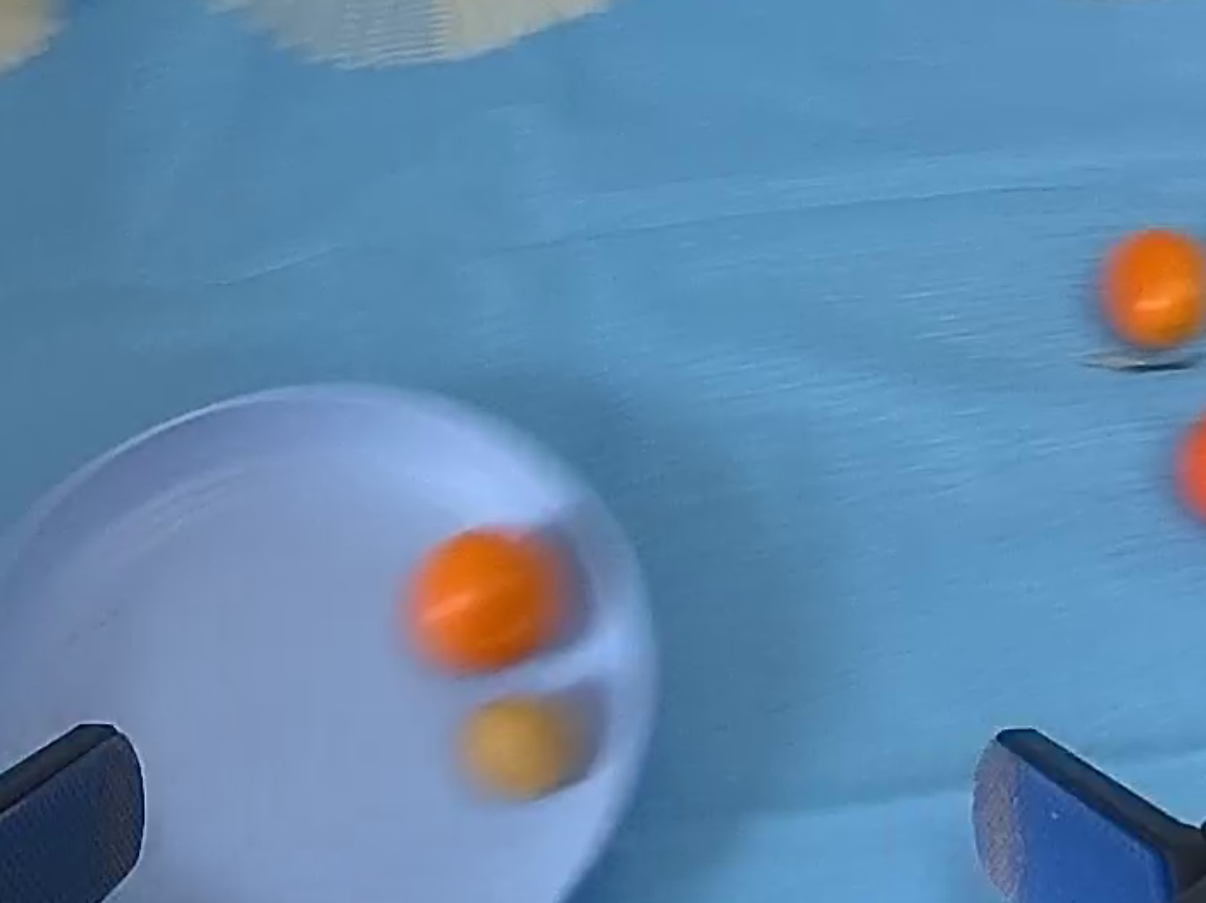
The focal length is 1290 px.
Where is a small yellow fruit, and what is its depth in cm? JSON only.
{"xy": [520, 743], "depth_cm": 31.1}
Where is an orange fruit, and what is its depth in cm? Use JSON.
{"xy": [1162, 279], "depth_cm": 37.5}
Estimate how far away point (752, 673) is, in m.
0.340
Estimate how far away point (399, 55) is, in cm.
50.1
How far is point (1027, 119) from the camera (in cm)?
45.5
